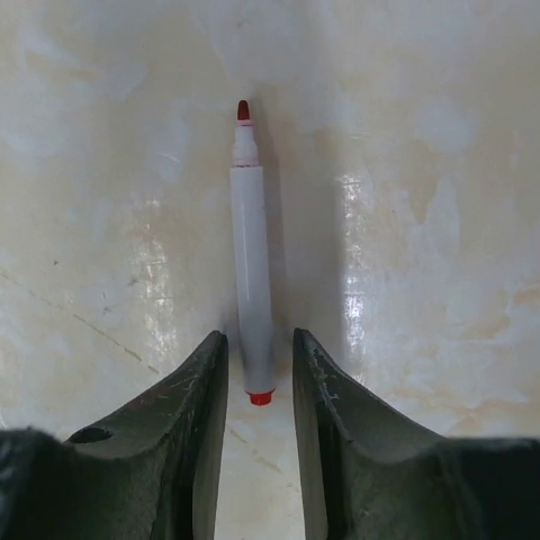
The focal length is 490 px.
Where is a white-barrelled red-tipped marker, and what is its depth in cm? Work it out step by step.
Position in the image: (252, 242)
Opposite edges: (242, 99), (260, 405)
Size in pixels = sqrt((260 - 242)^2 + (405 - 99)^2) = 307 px
Actual size: about 9.1 cm
Distance = focal length * actual size / size in pixels = 490 * 9.1 / 307 = 14.5 cm
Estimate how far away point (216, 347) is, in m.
0.126
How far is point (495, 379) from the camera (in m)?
0.155
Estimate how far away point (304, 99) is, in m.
0.134
